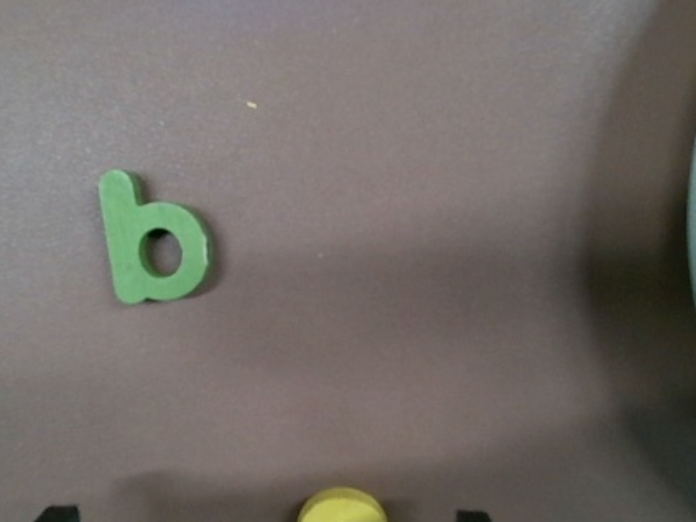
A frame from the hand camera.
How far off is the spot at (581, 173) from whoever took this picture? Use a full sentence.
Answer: From where the picture was taken, the spot at (581, 173) is about 0.162 meters away.
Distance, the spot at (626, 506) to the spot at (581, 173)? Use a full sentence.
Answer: The estimated distance from the spot at (581, 173) to the spot at (626, 506) is 0.088 meters.
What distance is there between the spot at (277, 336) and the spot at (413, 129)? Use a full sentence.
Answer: The vector from the spot at (277, 336) to the spot at (413, 129) has a length of 0.062 meters.
